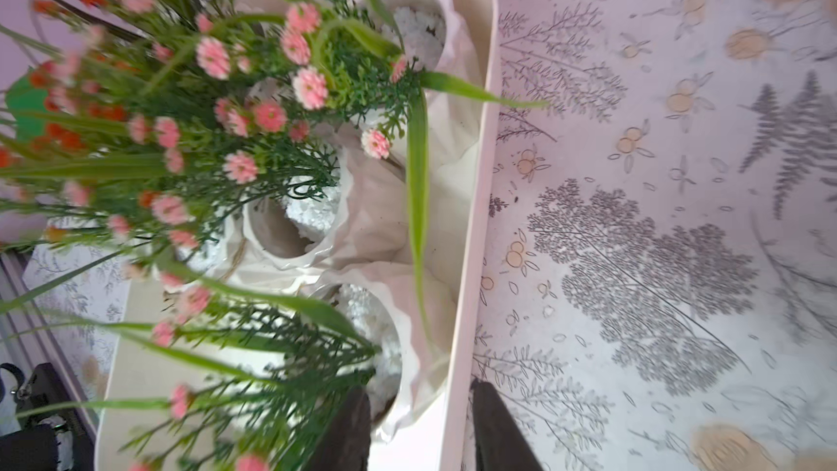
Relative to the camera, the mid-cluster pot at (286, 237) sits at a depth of 0.219 meters.
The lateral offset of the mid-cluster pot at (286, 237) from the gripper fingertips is 0.090 meters to the left.
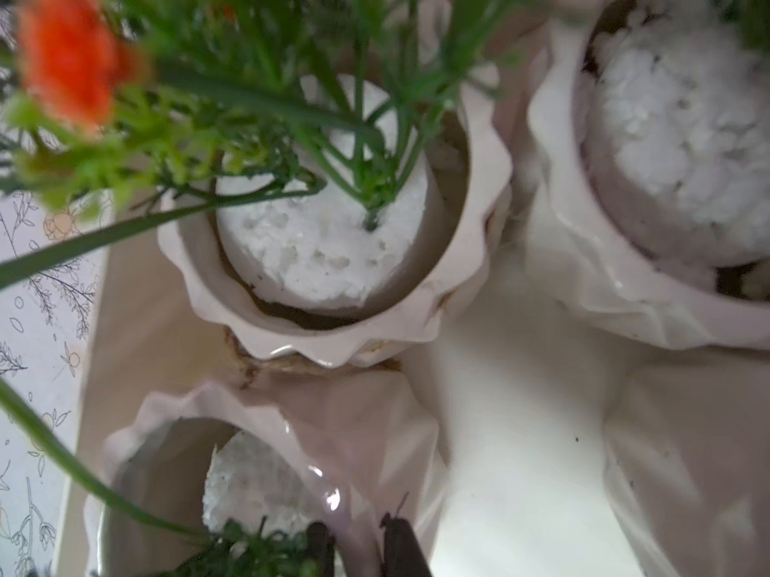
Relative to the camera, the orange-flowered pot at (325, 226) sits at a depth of 0.108 meters.
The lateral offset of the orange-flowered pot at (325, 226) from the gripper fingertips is 0.008 meters to the left.
